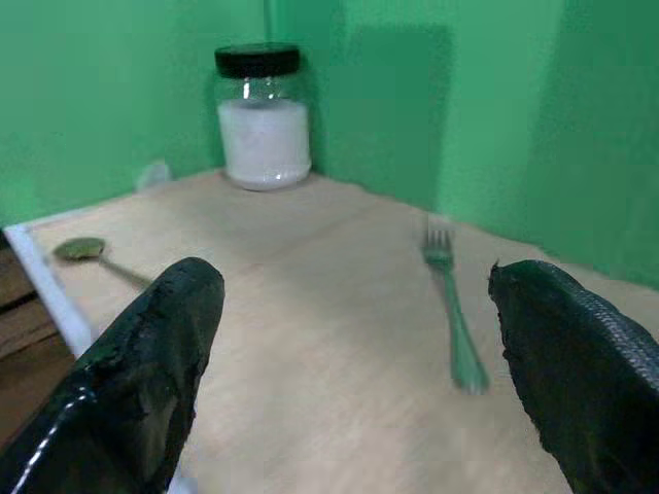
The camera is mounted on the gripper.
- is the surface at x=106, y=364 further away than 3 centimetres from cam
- yes
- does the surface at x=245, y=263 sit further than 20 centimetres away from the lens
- yes
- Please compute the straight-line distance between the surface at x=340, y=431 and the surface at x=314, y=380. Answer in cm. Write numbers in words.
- four centimetres
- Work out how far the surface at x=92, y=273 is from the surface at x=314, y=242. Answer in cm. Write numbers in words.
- twenty centimetres
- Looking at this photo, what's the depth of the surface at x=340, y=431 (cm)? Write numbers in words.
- twenty-one centimetres
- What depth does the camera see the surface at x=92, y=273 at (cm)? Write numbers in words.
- thirty-seven centimetres
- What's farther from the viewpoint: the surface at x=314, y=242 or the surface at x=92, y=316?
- the surface at x=314, y=242
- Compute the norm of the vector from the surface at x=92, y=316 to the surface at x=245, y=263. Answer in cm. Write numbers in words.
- twelve centimetres
